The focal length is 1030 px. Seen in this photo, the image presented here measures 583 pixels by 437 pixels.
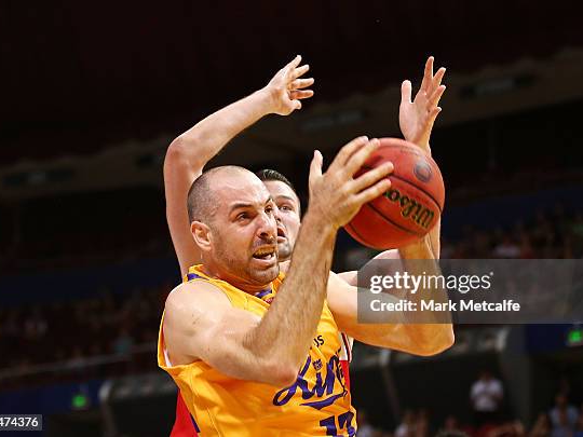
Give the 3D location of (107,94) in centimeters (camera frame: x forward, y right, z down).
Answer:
(2279, -406, -274)

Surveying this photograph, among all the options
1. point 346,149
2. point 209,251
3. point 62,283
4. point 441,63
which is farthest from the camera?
point 62,283

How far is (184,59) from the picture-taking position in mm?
21733

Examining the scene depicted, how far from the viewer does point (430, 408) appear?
51.3ft

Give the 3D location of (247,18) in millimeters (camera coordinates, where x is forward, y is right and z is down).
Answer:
(20662, -876, -4000)

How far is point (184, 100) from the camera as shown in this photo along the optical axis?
2233 centimetres

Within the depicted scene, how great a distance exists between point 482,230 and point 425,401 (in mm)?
4217

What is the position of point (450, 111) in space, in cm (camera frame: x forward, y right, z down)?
(2174, 336, -226)

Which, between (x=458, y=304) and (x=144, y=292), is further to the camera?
(x=144, y=292)

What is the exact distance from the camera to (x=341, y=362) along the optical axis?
416 centimetres

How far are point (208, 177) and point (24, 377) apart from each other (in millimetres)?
15946

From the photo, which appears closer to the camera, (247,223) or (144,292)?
(247,223)

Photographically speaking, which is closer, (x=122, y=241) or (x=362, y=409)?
(x=362, y=409)

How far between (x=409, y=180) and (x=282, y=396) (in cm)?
92

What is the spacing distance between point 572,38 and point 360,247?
17.7 ft

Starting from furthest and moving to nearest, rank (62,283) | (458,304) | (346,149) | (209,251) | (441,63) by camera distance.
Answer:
(62,283) → (441,63) → (458,304) → (209,251) → (346,149)

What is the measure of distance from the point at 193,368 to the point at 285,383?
484 mm

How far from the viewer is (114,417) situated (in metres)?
17.4

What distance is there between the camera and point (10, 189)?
2617 cm

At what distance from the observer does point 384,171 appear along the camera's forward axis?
344 centimetres

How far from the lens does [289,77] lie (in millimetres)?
5039

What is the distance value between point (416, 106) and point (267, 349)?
1629 mm

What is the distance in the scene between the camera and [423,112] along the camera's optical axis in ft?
14.9
